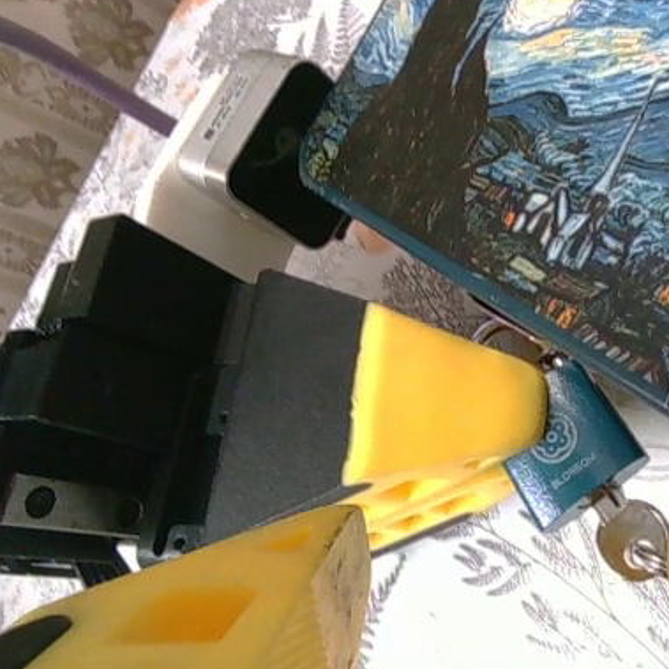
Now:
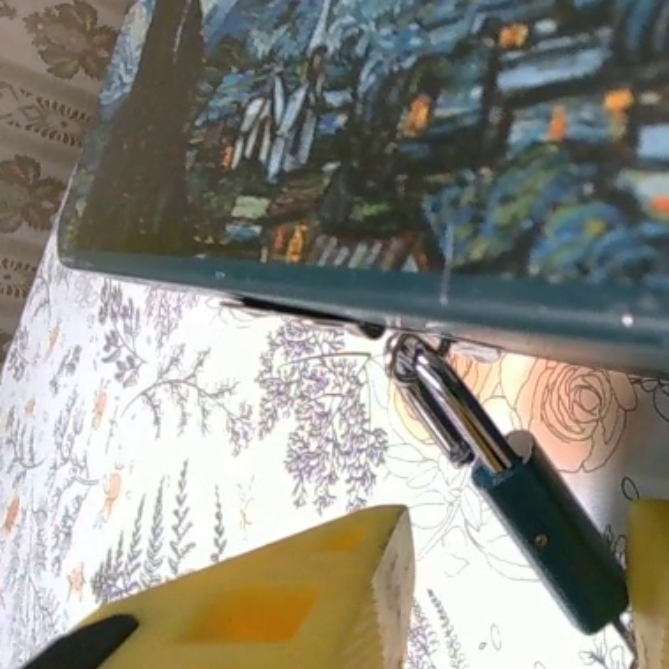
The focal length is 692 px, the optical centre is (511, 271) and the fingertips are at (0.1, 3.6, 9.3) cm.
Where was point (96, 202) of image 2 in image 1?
[352, 156]
